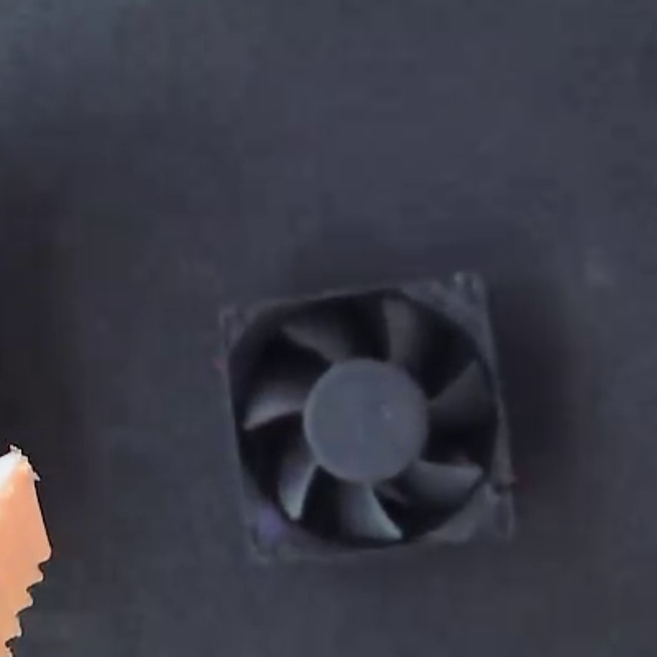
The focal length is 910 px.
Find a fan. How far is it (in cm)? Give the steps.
Pixel: (371, 409)
Edges: (239, 433), (500, 406)
Size in pixels = √((500 − 239)² + (433 − 406)²) = 262 px
True size ≈ 9.1 cm
Distance from the camera = focal length × true size ÷ size in pixels = 910 × 9.1 ÷ 262 = 31.6 cm
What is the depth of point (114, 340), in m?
0.35
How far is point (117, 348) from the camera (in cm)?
35.2
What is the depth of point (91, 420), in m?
0.35
